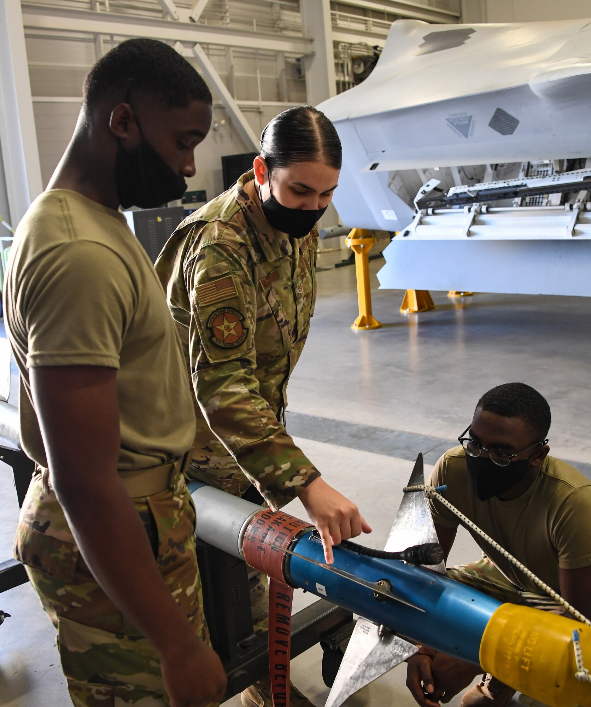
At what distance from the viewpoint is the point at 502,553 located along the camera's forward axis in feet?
4.02

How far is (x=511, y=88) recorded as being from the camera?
16.0ft

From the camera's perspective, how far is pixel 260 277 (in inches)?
64.0

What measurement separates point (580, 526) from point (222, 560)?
3.07ft

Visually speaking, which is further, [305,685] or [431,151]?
[431,151]

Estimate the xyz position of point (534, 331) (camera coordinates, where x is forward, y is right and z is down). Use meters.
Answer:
(6.06, 2.22, -0.20)

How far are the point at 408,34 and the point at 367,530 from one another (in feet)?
21.1

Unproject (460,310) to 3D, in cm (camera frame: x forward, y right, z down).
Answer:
(735, 186, -49)

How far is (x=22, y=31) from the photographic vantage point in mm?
8406

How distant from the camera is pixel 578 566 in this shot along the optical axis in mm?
1536

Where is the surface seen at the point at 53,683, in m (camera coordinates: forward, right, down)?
(2.12, -0.79, 1.08)

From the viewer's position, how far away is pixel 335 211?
14.2 meters

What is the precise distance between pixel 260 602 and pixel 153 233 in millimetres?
7009

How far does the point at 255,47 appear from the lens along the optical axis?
11.7 metres

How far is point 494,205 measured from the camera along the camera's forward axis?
614cm

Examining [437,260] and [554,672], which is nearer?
[554,672]

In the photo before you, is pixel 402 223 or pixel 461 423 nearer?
pixel 461 423

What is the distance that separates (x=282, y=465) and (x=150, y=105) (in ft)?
2.40

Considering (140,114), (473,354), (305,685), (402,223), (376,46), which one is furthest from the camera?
(376,46)

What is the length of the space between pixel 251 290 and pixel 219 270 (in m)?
0.11

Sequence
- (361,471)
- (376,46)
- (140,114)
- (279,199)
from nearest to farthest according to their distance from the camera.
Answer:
(140,114) < (279,199) < (361,471) < (376,46)

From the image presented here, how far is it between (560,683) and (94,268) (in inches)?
33.3

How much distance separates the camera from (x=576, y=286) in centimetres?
489
